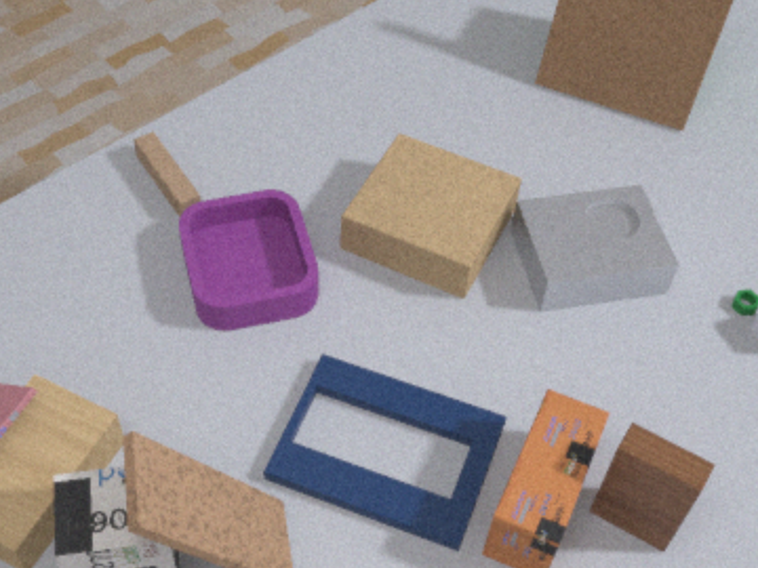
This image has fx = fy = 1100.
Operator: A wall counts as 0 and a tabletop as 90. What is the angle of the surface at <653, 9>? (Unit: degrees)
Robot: 18
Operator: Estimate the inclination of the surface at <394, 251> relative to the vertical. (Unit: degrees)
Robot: 1
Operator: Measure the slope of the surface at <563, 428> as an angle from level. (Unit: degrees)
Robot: 0
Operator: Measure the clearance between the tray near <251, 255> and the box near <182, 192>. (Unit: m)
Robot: 0.012
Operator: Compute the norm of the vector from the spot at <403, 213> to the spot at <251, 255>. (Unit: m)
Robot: 0.110
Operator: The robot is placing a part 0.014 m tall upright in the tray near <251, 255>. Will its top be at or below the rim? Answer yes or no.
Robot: yes
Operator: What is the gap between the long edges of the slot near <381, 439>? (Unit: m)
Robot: 0.045
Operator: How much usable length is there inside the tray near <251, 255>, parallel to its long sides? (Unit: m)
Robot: 0.081
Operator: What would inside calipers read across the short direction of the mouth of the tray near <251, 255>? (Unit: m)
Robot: 0.071
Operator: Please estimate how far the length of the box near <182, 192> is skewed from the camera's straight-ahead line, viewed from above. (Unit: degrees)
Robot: 36
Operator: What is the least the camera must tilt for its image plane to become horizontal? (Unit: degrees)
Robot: 38
